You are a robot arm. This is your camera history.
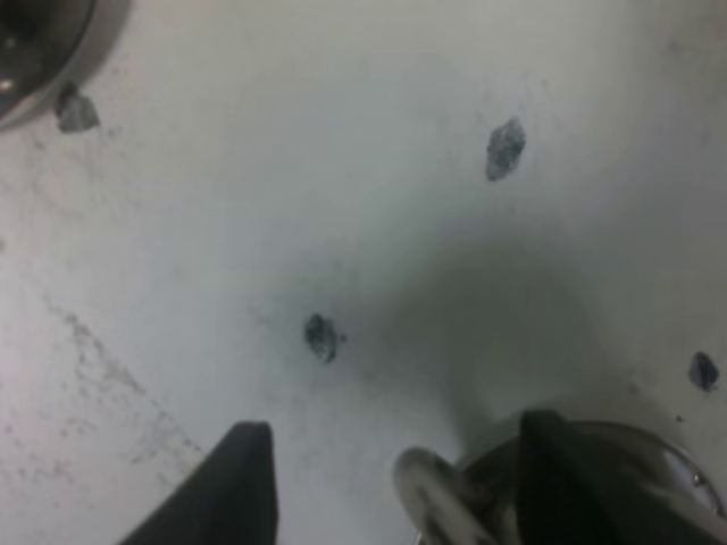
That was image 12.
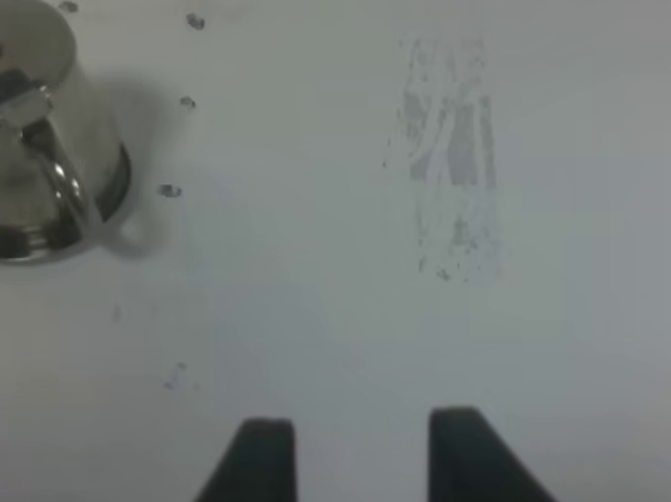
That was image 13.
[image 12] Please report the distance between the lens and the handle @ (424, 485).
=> approx. 7.4 inches
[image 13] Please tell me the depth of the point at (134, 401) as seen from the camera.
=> approx. 15.9 inches
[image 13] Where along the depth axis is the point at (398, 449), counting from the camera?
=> approx. 15.2 inches
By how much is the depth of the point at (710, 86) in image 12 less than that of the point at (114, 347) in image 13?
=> 9.3 inches
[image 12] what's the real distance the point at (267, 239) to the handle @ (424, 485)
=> approx. 3.1 inches
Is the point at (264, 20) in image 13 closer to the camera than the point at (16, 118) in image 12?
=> no
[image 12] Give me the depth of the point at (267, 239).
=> approx. 7.0 inches
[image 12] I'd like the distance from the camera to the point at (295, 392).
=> approx. 7.2 inches
